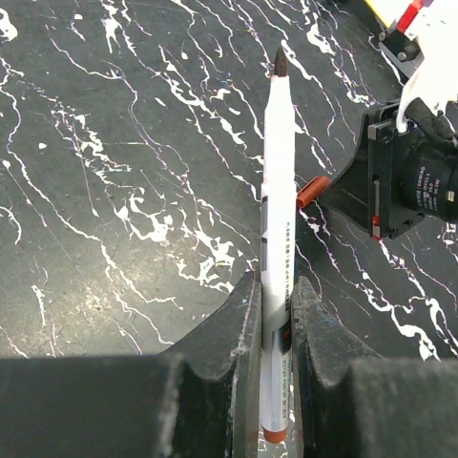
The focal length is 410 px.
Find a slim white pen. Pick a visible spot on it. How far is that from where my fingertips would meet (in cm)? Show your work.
Where the fingertips would meet: at (277, 285), depth ≈ 14.9 cm
Slim white pen: at (277, 181), depth ≈ 11.4 cm
Ahead = object depth − fingertip depth = 11.4 − 14.9 = -3.5 cm
Right of the fingertips ≈ 0.0 cm
Down from the fingertips ≈ -3.3 cm
Straight-line distance = √(ahead² + right² + down²) = √((-3.5)² + 0.0² + (-3.3)²) = 4.8 cm
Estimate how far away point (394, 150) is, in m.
0.289
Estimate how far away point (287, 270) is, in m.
0.125
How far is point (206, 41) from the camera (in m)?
0.397
